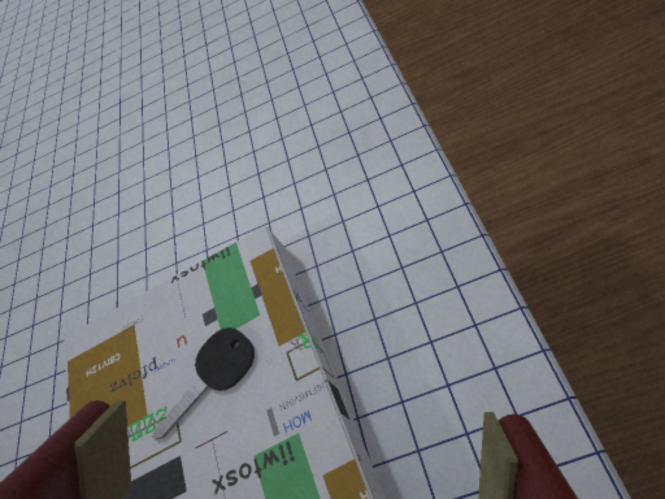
Q: How much more must the gripper move forward for its fingers to be level with the key? In centimeters, please. Round it.
A: 12
Q: how much to nudge the hand left or right for the book
In centimeters, please. Round it.
A: left: 4
Q: If the end effector travels 20 centimetres straight along where it's pointed, does it stop short of the book?
A: No
Q: Tell me the sideways offset of the key relative to the end effector. In centimeters, please. Round it.
A: left: 5
